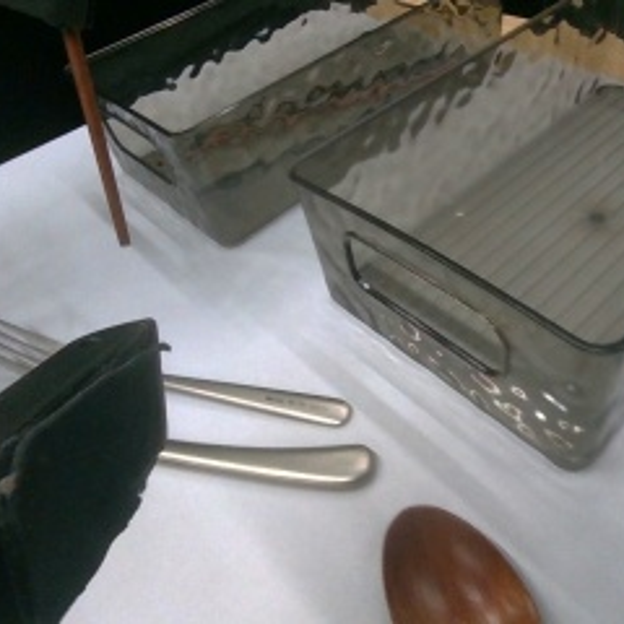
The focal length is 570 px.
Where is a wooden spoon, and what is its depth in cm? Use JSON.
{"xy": [451, 578], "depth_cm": 17.2}
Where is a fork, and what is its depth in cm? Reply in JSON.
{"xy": [19, 347], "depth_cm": 29.8}
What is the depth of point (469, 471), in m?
0.22
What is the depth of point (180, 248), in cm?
33.5
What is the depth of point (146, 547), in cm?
21.4
